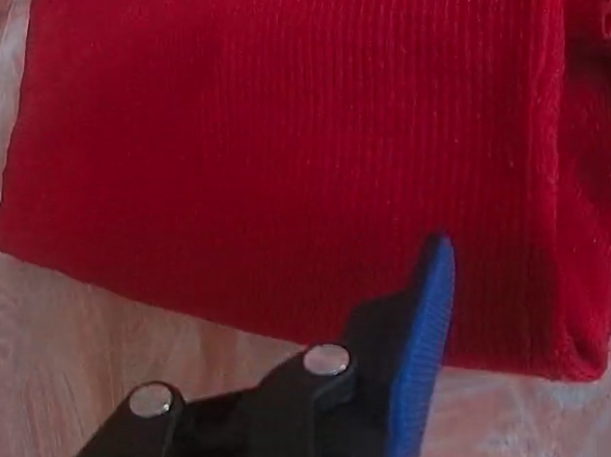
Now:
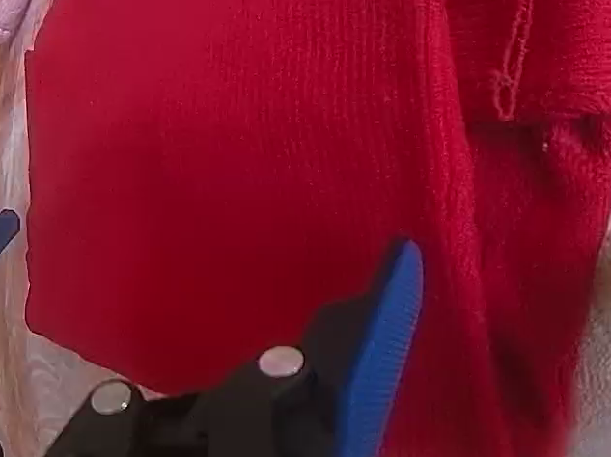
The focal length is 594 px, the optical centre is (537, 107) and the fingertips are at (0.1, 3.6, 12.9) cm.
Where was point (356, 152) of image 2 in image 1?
[455, 58]
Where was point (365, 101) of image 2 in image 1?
[470, 5]
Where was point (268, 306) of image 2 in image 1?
[318, 216]
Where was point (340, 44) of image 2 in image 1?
out of view
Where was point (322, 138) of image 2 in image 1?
[417, 36]
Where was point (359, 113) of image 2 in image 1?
[462, 14]
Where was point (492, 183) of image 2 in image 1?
[574, 103]
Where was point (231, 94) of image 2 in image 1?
out of view
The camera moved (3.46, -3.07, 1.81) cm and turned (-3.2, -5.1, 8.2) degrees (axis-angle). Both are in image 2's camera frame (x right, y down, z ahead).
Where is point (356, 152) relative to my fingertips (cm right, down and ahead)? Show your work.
In image 1: (455, 58)
Lens distortion: small
Without the rotation = (455, 58) rotated by (3.2, 5.1, -8.2) degrees = (499, 34)
Parallax in x = 499 − 356 = 143 px
Pixels from centre = 499 − 537 = -38 px
Depth = (focal length × move right − pixels from centre × move ahead) / parallax = (594 × 3.46 − (-38) × 1.81) / 143 = (2055.24 − (-68.78)) / 143 = 2124.02 / 143 = 14.9 cm
Right of the camera ≈ -4.7 cm
Down from the camera ≈ 1.2 cm
From the fingertips = (right, down, depth) − fingertips = (-4.7, 1.2, 14.9) − (0.1, 3.6, 12.9) = (-4.8, -2.4, 2.0) cm
Between the fingers? no
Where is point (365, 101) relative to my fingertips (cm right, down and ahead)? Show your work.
In image 1: (470, 5)
Lens distortion: small
Without the rotation = (470, 5) rotated by (3.2, 5.1, -8.2) degrees = (506, -22)
Parallax in x = 506 − 365 = 141 px
Pixels from centre = 506 − 537 = -31 px
Depth = (focal length × move right − pixels from centre × move ahead) / parallax = (594 × 3.46 − (-31) × 1.81) / 141 = (2055.24 − (-56.11)) / 141 = 2111.35 / 141 = 15.0 cm
Right of the camera ≈ -4.5 cm
Down from the camera ≈ -0.1 cm
From the fingertips = (right, down, depth) − fingertips = (-4.5, -0.1, 15.0) − (0.1, 3.6, 12.9) = (-4.6, -3.7, 2.1) cm
Between the fingers? no
